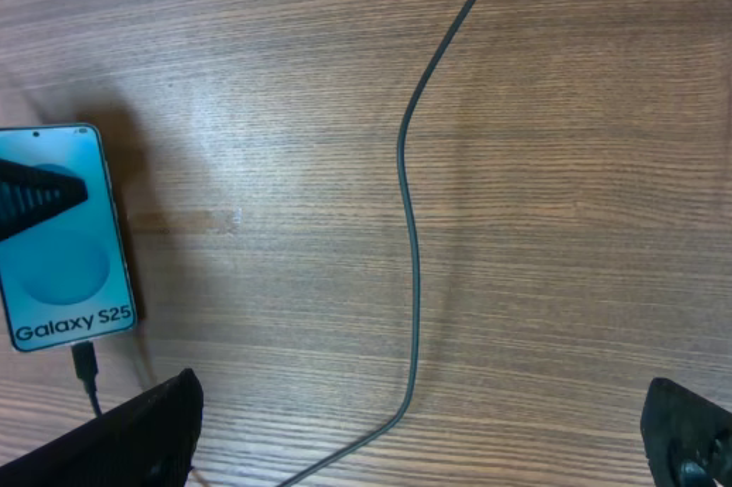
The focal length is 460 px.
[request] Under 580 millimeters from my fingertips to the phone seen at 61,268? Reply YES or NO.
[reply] YES.
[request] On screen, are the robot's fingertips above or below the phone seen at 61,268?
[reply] Below.
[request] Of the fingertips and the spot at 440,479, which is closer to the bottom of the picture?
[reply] The spot at 440,479.
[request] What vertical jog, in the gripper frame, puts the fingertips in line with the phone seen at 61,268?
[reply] 72 millimeters down.
